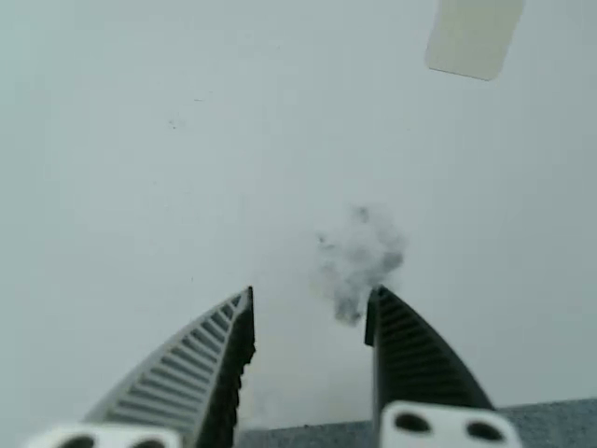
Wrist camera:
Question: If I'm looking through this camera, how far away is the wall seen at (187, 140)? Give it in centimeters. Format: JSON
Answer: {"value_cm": 26.5}

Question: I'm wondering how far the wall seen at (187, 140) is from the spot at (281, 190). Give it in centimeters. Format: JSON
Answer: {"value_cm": 6.8}

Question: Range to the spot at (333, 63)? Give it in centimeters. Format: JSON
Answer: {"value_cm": 25.1}

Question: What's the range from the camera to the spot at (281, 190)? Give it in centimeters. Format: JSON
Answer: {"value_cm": 28.1}

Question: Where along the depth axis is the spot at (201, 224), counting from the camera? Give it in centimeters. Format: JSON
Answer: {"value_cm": 28.8}

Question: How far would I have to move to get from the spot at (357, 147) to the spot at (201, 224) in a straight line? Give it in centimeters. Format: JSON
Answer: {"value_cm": 11.6}

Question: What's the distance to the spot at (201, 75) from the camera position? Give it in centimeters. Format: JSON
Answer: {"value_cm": 24.8}

